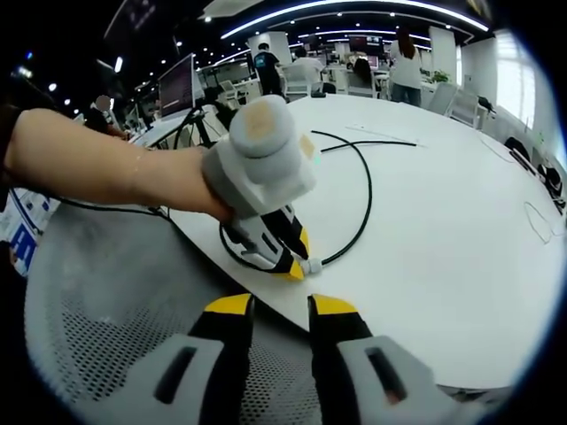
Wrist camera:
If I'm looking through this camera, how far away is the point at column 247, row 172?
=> 4.5 in.
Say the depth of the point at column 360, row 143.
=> 18.5 in.
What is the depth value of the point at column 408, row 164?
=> 14.6 in.
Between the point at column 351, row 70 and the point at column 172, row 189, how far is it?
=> 114.2 in.
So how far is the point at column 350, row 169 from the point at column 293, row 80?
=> 116.5 in.
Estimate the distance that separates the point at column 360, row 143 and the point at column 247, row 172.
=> 18.1 in.
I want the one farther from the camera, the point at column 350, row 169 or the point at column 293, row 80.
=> The point at column 293, row 80.
